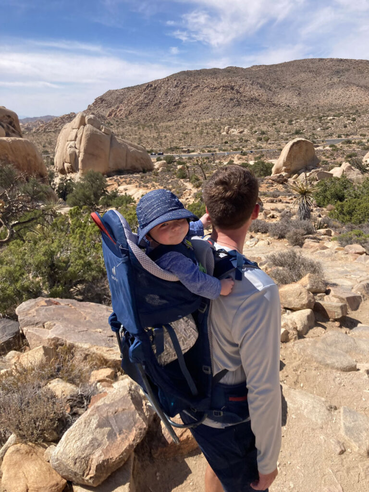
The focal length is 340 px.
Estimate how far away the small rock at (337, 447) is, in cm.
282.4
